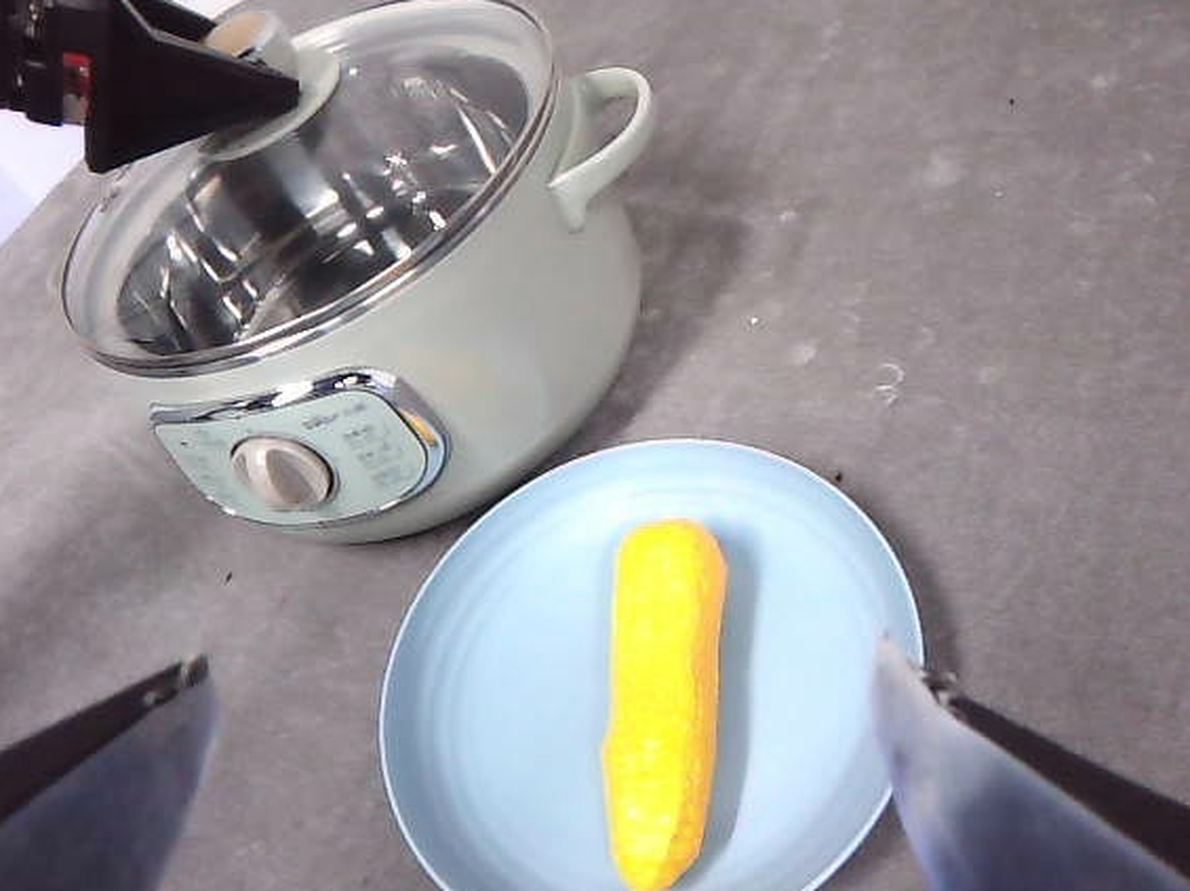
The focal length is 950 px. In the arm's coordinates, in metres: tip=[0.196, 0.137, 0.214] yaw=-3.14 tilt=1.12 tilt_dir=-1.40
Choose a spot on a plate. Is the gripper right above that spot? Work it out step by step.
Plate: at (493, 694)
Spot straight below the gripper: below the picture
Gap right in the picture ≈ -0.091 m
Gap up in the picture ≈ 0.122 m
Picture right, in the arm's axes = (cos(yaw), sin(yaw)) = (cos(-3.14), sin(-3.14)) = (-1.000, -0.002)
Picture up, in the arm's axes = (-sin(yaw), cos(yaw)) = (0.002, -1.000)
Move = gap right · picture right + gap up · picture up = -0.091 · (-1.000, -0.002) + 0.122 · (0.002, -1.000) = (0.091, -0.122) m
New position = tip + move = (0.196, 0.137) + (0.091, -0.122) = (0.287, 0.015) m
Distance to move = √(0.091² + (-0.122)²) = 0.152 m
Lined up (within 0.02 m)? 0.152 ≥ 0.02, so no
